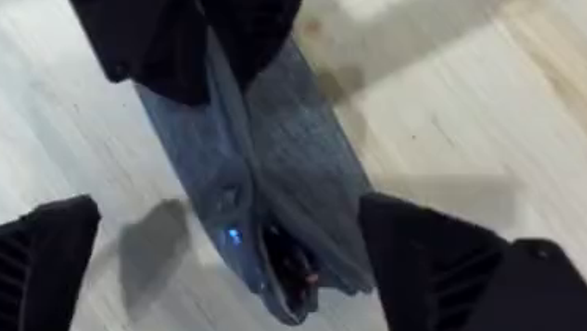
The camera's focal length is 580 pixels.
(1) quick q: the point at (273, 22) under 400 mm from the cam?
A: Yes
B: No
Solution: A
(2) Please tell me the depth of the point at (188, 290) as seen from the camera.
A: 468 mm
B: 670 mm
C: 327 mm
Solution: C
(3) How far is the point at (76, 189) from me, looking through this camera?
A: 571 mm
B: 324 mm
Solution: B
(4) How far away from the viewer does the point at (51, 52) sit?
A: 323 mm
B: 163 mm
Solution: A
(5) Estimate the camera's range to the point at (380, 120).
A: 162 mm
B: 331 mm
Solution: B
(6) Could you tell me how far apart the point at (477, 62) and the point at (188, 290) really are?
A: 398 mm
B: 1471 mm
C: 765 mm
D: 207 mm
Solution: D
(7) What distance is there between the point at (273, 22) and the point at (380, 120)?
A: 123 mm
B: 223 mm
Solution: A
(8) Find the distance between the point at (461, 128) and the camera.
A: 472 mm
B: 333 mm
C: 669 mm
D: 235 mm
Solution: B
